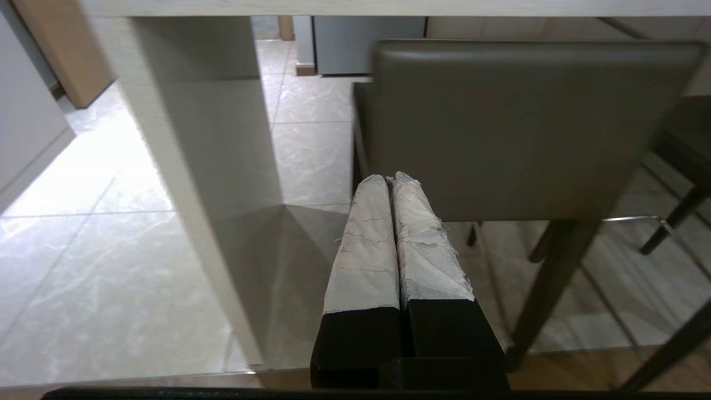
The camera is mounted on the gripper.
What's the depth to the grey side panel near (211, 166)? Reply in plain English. Looking through the camera, the grey side panel near (211, 166) is about 586 mm away.
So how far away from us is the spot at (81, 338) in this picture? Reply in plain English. In camera coordinates, the spot at (81, 338) has a depth of 957 mm.
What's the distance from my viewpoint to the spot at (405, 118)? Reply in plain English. In this image, the depth of the spot at (405, 118) is roughly 423 mm.
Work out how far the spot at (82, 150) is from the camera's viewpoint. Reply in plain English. Looking through the camera, the spot at (82, 150) is about 1596 mm away.
